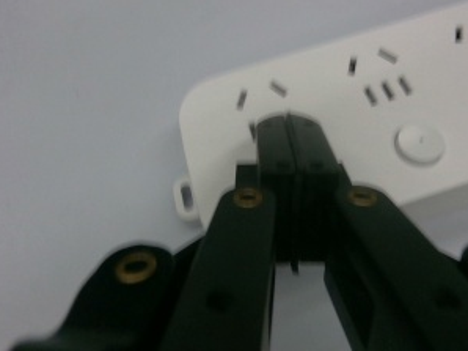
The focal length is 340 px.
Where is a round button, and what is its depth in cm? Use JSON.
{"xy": [420, 142], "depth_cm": 10.9}
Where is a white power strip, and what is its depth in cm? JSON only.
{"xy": [448, 96], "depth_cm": 11.6}
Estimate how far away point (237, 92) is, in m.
0.125
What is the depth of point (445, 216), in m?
0.128
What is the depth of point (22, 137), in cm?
16.6
